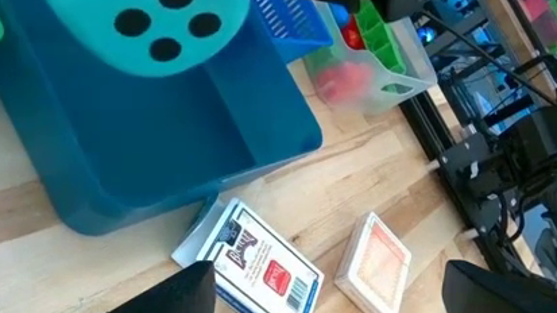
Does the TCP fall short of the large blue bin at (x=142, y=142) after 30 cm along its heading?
no
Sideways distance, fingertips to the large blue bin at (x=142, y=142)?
11.9 cm left
